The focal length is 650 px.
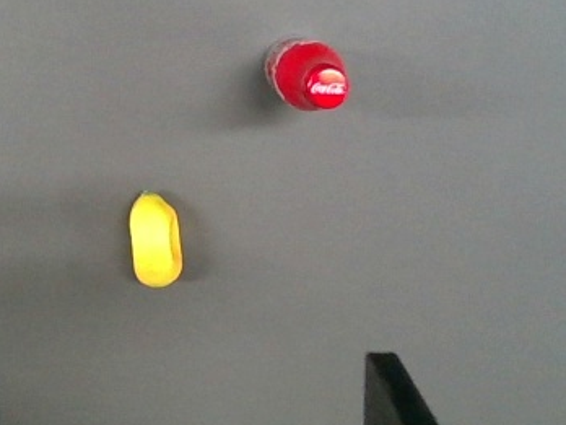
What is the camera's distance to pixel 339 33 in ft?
1.85

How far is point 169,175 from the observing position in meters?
0.58

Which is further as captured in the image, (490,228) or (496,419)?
(496,419)

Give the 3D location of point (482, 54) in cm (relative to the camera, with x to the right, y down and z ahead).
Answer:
(17.7, -14.2, 58.8)

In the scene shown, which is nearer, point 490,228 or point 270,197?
point 270,197

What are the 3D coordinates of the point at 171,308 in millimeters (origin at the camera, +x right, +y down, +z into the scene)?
(-108, 92, 627)

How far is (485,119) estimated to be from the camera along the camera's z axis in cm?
60.9

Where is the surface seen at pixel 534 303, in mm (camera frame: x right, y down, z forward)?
(245, 87, 680)

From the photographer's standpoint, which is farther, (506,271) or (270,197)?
(506,271)

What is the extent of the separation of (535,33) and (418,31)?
0.10m

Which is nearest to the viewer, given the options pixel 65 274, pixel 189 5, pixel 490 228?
pixel 189 5

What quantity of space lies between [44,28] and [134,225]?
187 millimetres

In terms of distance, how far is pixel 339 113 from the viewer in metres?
0.60

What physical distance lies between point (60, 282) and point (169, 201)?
0.13 m

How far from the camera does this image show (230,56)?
0.56 m

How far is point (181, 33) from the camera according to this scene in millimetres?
544

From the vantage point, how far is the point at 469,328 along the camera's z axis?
0.68 meters

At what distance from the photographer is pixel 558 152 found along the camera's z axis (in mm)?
630

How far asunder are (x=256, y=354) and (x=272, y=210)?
14.9 cm

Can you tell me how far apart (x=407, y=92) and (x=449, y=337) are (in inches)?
10.00

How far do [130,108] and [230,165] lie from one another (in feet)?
0.34

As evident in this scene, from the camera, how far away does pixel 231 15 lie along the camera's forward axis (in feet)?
1.79

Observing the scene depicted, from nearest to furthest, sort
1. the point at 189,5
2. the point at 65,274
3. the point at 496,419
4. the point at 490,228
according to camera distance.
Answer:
the point at 189,5 → the point at 65,274 → the point at 490,228 → the point at 496,419
